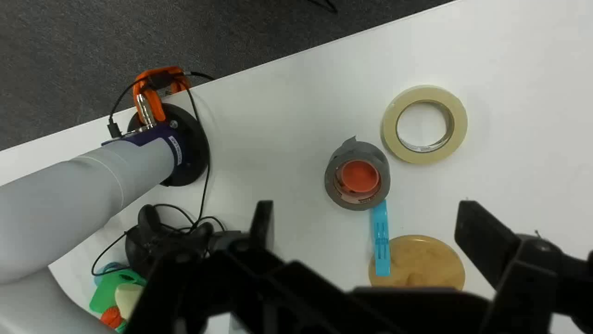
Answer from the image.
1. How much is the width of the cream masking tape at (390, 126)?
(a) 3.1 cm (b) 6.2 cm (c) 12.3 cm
(c)
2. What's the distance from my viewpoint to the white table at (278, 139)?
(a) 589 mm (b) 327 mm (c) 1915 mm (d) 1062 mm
(a)
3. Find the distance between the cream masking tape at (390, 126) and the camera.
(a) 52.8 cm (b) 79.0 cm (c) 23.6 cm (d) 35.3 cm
(a)
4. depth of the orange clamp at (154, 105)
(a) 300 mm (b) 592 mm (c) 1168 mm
(b)
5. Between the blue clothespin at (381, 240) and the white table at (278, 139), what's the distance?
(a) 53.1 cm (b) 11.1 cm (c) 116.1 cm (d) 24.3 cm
(d)
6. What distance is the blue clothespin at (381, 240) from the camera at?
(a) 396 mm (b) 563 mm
(b)
